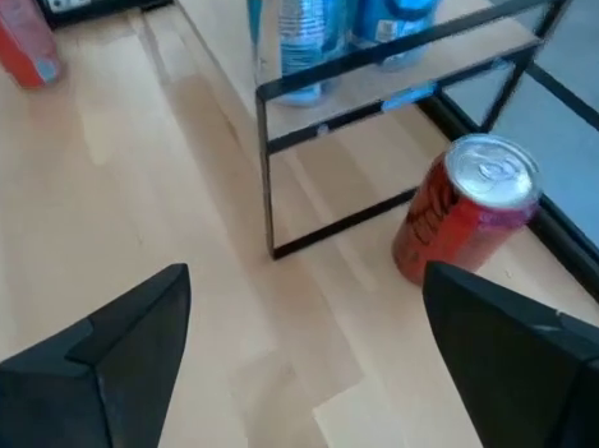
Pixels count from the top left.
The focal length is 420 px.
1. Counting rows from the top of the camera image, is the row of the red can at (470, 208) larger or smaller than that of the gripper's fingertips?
smaller
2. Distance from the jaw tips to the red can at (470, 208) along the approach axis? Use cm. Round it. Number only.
13
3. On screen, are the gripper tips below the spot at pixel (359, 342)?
no
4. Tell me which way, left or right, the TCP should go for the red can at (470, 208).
right
